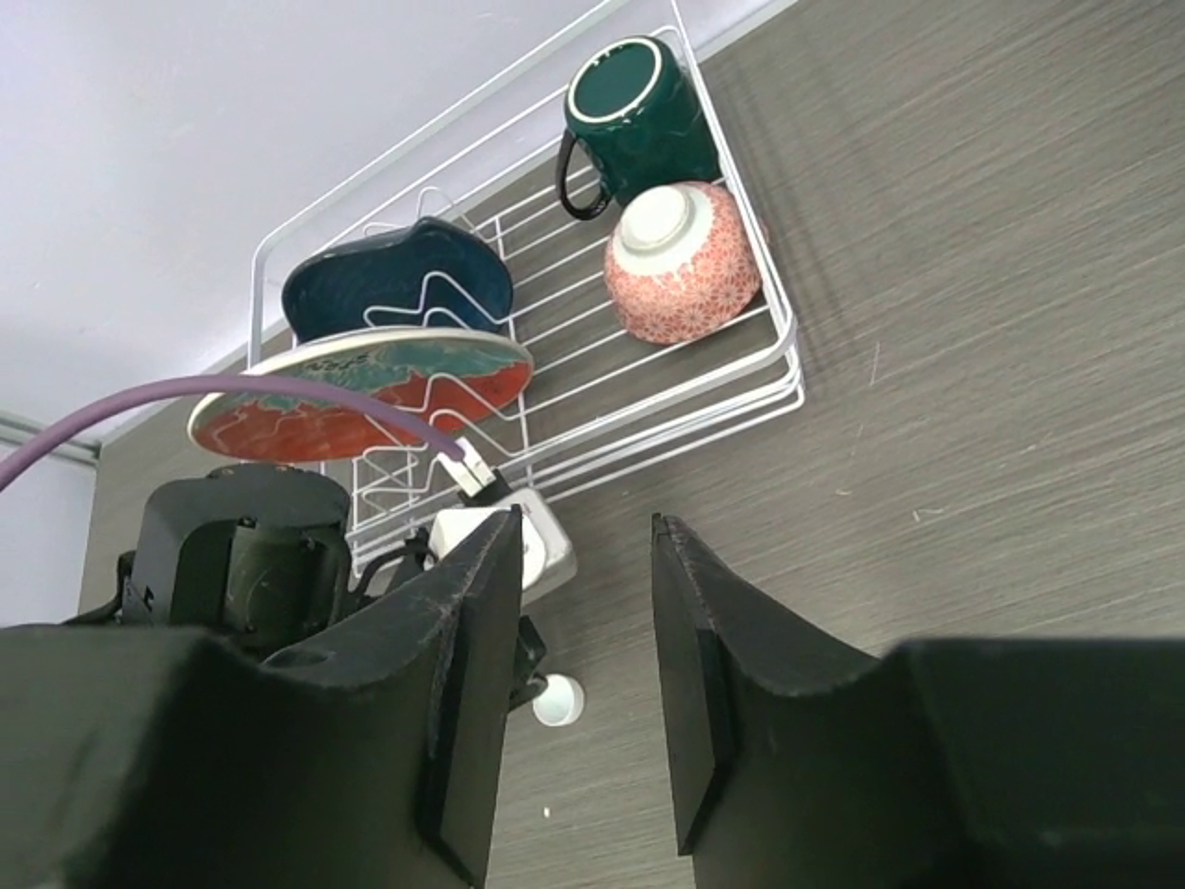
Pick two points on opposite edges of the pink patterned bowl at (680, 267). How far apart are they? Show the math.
Real size ≈ 9.8 cm
Edges: (652, 189), (703, 336)
Apparent size = √((703 - 652)² + (336 - 189)²) = 156 px
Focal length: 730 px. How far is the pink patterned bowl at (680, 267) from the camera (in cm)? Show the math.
Distance from the camera = focal length × real size / apparent size = 730 × 9.8 / 156 = 45.9 cm
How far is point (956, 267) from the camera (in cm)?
42.7
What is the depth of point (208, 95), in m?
0.567
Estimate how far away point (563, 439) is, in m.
0.518
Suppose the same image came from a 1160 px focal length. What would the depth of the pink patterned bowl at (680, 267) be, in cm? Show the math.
Distance from the camera = focal length × real size / apparent size = 1160 × 9.8 / 156 = 72.9 cm
